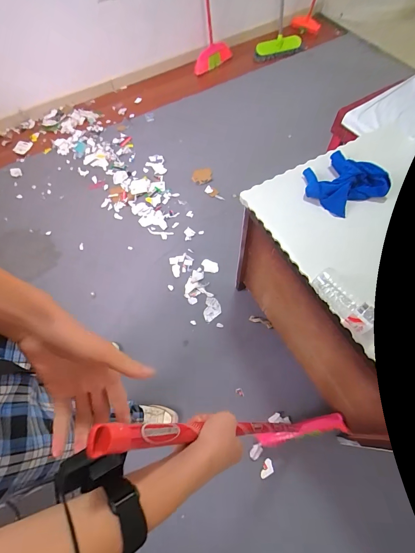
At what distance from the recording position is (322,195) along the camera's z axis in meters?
0.84

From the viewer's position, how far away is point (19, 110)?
1971mm

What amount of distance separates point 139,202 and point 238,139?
0.94 m

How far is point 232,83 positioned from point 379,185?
172.3 cm

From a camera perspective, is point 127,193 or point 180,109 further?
point 180,109

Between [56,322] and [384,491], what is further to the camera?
[384,491]

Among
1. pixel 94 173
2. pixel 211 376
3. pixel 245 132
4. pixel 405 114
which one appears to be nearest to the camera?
pixel 211 376

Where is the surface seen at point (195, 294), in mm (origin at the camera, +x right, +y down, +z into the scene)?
(-58, 87, 1429)

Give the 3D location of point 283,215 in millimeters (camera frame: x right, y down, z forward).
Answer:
(223, -181, 873)

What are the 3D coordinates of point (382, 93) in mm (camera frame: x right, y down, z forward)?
(931, -970, 1573)

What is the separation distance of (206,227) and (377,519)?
55.74 inches

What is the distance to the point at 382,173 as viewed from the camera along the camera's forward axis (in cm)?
81.3

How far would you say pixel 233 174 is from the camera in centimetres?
219.4

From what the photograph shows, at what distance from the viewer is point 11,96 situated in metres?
1.95

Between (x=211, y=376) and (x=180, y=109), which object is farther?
(x=180, y=109)

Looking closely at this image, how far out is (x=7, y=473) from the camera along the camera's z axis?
1.338ft

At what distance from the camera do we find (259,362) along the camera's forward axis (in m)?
1.26

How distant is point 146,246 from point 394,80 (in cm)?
158.6

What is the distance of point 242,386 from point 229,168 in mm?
1578

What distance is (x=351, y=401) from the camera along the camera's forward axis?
92.5cm

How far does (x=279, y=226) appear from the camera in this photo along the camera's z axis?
2.887ft

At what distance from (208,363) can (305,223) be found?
2.428 feet

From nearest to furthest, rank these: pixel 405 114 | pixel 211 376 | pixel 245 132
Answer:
pixel 211 376, pixel 405 114, pixel 245 132
